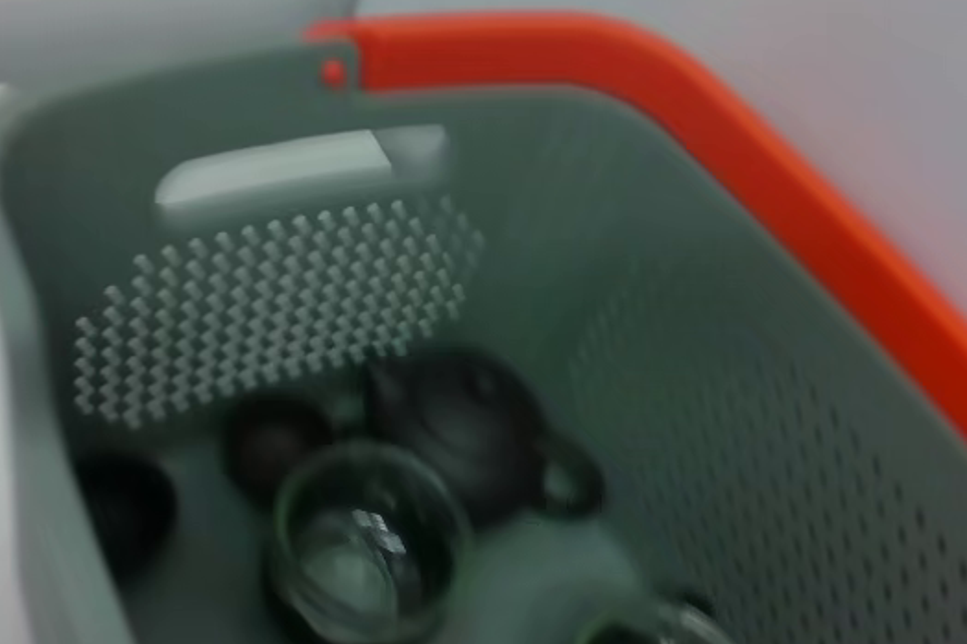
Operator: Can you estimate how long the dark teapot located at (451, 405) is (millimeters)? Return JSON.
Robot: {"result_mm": 106}
